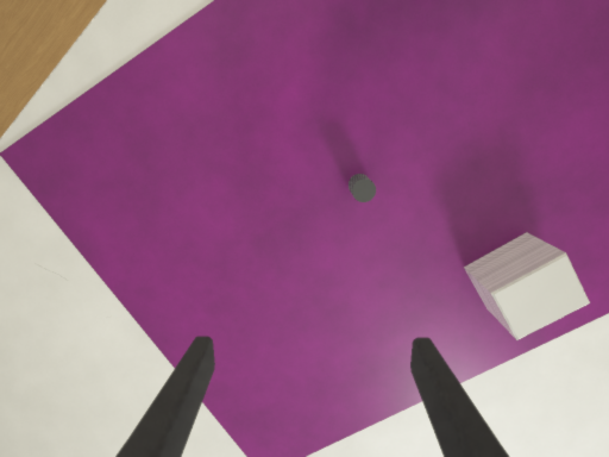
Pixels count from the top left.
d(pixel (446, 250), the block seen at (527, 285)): 70 millimeters.
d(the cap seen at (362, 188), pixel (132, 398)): 313 millimeters.
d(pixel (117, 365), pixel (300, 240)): 224 millimeters.
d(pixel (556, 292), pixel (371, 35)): 240 millimeters.
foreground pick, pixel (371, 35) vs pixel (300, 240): Pixel (371, 35).
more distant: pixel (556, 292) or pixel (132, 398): Pixel (132, 398).
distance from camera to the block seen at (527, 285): 285 millimeters.
